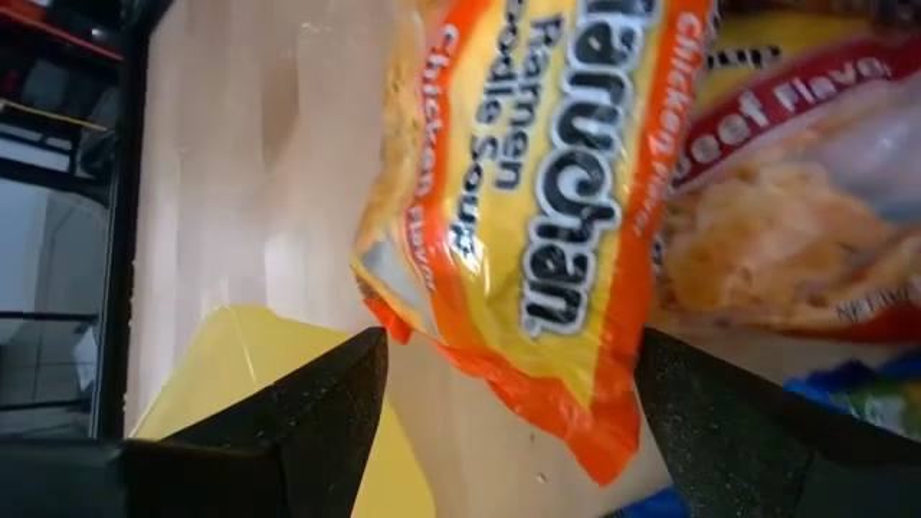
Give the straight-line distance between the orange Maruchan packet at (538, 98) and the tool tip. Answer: Approximately 55 millimeters
